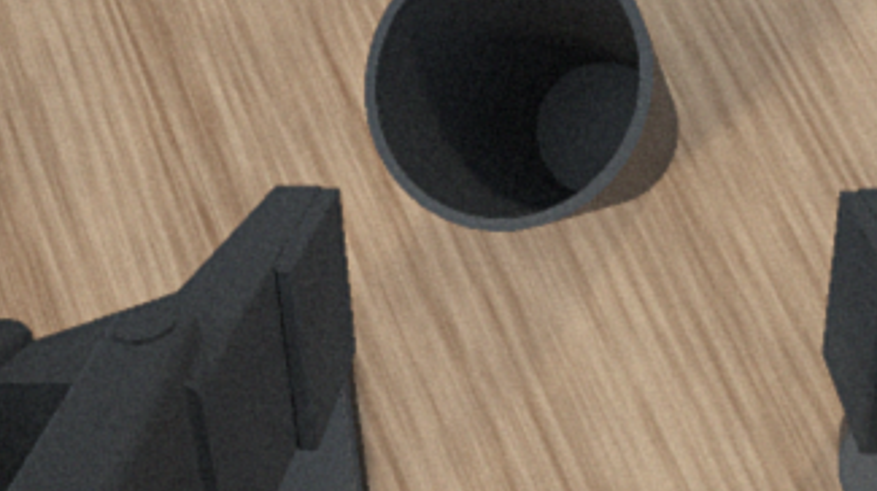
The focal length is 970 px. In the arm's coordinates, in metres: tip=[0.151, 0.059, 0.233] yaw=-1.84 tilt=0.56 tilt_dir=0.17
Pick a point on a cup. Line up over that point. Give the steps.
Cup: at (516, 84)
Where the gripper would land: (750, 261)
Error right in the image ≈ -0.069 m
Error up in the image ≈ 0.056 m
Image right, in the arm's axes = (cos(yaw), sin(yaw)) = (cos(-1.84), sin(-1.84)) = (-0.266, -0.964)
Image up, in the arm's axes = (-sin(yaw), cos(yaw)) = (0.964, -0.266)
Move = error right × image right + error up × image up = -0.069 × (-0.266, -0.964) + 0.056 × (0.964, -0.266) = (0.072, 0.052) m
Goal = tip + move = (0.151, 0.059) + (0.072, 0.052) = (0.223, 0.111) m
Length of the move = √(0.072² + 0.052²) = 0.089 m
Lined up before moving (within 0.02 m)? 0.089 ≥ 0.02, so no
